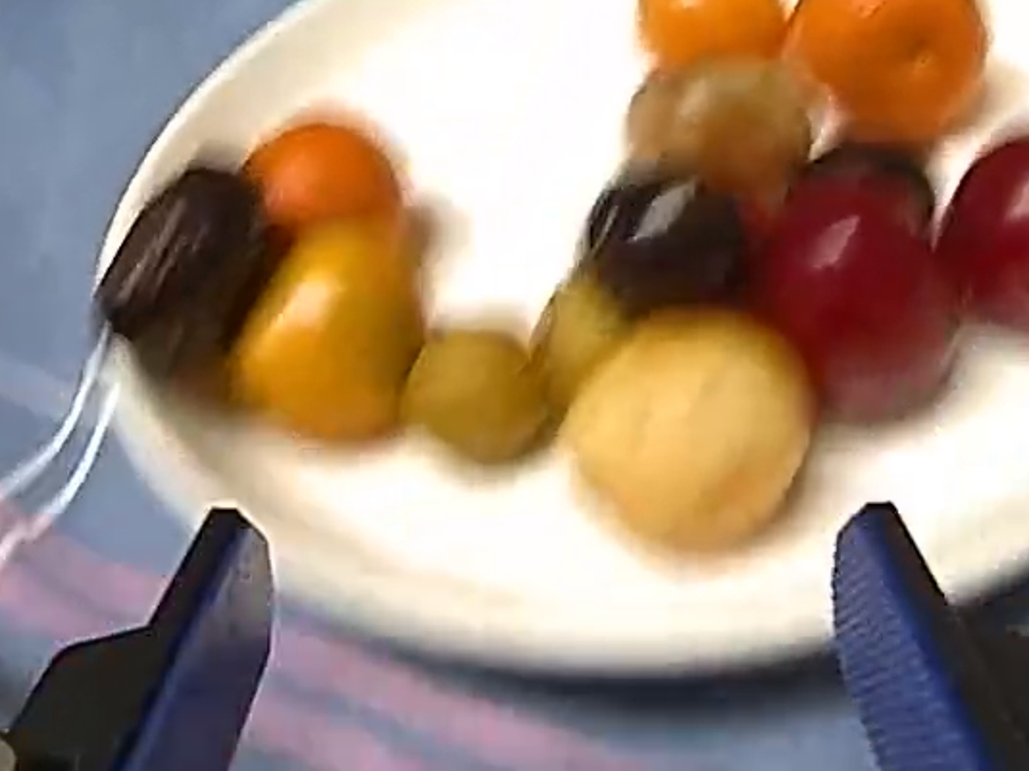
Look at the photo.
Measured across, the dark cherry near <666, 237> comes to 2.8 centimeters.
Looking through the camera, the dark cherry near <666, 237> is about 19.0 centimeters away.
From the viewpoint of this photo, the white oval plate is 32.8 centimeters away.
